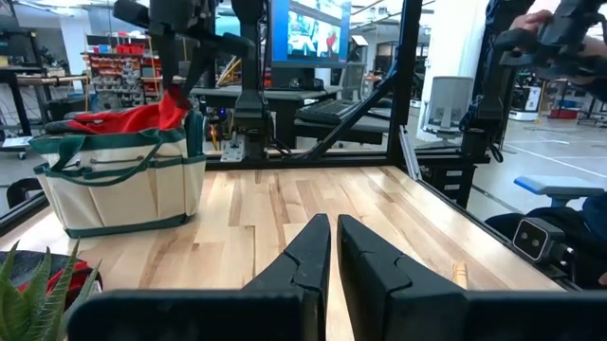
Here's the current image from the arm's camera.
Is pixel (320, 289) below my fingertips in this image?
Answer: yes
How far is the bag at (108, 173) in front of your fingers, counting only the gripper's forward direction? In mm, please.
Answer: about 251 millimeters
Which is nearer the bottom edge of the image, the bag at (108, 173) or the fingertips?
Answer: the fingertips
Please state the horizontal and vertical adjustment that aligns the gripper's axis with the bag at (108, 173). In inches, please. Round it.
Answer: left by 10 inches / down by 3 inches
